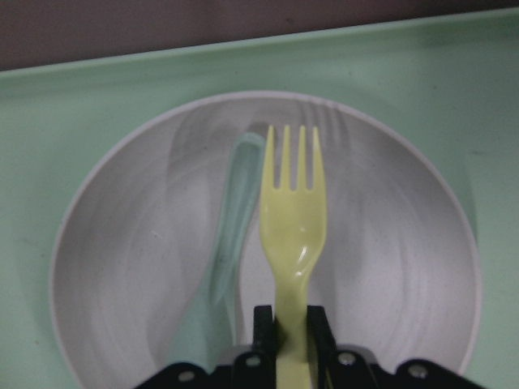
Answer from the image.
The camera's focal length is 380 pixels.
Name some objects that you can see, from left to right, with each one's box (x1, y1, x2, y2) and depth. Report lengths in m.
light green tray: [0, 9, 519, 389]; 0.186 m
white bowl: [51, 92, 481, 389]; 0.199 m
light green plastic spoon: [167, 132, 265, 372]; 0.210 m

